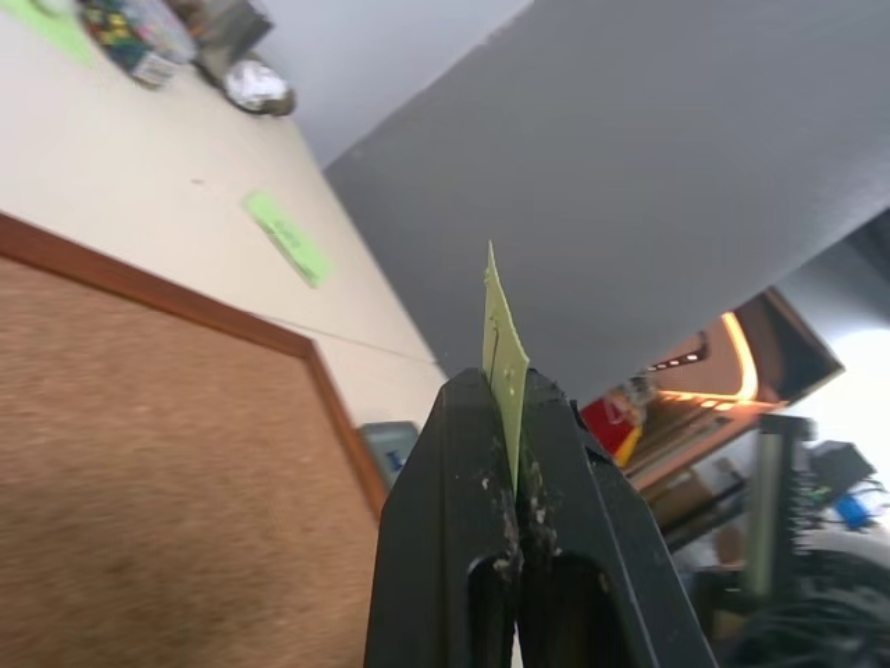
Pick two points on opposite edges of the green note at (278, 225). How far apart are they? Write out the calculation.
Actual size ~ 8.7 cm
Opposite edges: (250, 194), (324, 277)
Size in the image = sqrt((324 - 250)**2 + (277 - 194)**2) = 111 px
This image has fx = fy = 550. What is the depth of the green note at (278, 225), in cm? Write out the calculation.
Depth = focal length * actual size / size in the image = 550 * 8.7 / 111 = 43.1 cm
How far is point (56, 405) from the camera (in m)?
0.15
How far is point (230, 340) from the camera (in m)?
0.24
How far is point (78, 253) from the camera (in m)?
0.19
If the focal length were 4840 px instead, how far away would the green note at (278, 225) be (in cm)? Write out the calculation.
Depth = focal length * actual size / size in the image = 4840 * 8.7 / 111 = 379.4 cm
